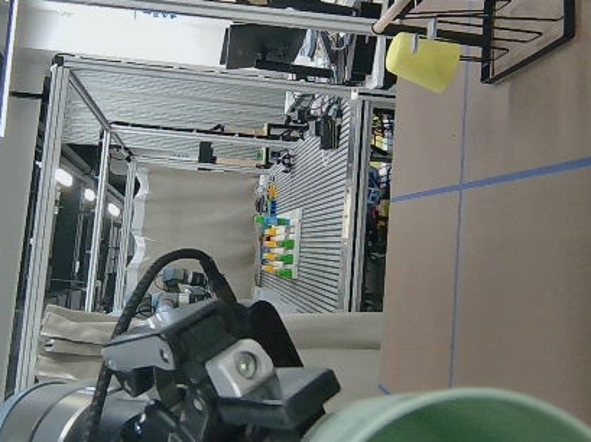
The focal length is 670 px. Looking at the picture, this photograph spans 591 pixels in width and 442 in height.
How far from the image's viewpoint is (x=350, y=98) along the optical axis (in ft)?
7.09

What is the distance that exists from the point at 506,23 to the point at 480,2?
11.9 centimetres

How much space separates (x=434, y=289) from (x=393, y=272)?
0.818ft

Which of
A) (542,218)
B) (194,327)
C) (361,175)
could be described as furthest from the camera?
(361,175)

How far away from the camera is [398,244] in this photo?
1.42 m

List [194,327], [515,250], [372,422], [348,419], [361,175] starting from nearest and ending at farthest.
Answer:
[372,422] → [348,419] → [194,327] → [515,250] → [361,175]

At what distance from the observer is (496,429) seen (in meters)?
0.22

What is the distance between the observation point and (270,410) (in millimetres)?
217

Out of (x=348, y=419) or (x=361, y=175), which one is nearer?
(x=348, y=419)

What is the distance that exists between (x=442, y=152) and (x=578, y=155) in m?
0.43

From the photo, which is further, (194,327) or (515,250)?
(515,250)

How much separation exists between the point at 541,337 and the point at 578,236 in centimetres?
14.2

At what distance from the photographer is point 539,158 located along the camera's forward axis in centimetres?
85.9

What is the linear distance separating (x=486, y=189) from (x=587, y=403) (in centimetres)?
36.2

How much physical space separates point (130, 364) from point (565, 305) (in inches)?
24.91

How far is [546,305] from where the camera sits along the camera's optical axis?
82.4cm

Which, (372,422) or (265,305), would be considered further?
(265,305)

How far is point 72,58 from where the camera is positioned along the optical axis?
2.07 meters

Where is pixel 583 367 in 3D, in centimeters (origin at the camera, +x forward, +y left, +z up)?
(74.6, -30.3, -15.4)

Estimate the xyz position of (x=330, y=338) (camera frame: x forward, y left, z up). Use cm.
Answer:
(205.0, -10.2, -35.3)

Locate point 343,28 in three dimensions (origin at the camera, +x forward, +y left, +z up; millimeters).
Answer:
(1489, -107, 434)

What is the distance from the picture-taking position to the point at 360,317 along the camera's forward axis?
207.4 centimetres

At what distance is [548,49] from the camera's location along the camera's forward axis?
839 mm
